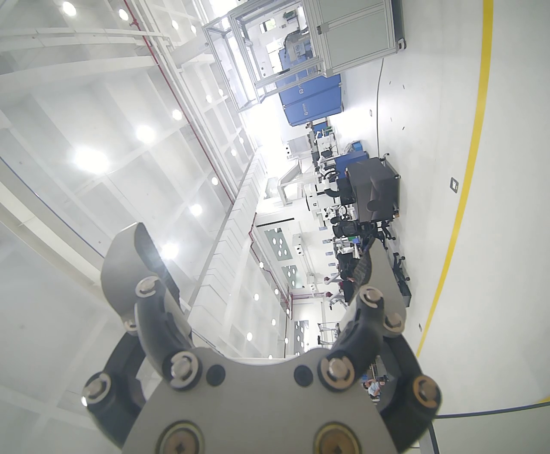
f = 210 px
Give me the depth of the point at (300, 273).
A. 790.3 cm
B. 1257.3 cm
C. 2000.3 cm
A. 790.3 cm

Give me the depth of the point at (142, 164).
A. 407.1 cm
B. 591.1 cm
A. 407.1 cm

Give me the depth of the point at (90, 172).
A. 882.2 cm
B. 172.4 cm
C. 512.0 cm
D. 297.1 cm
D. 297.1 cm

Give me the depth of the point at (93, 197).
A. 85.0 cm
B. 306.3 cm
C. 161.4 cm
B. 306.3 cm

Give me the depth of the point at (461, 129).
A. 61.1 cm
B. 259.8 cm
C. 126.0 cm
C. 126.0 cm

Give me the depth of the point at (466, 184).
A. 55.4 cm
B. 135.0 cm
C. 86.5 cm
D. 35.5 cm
B. 135.0 cm

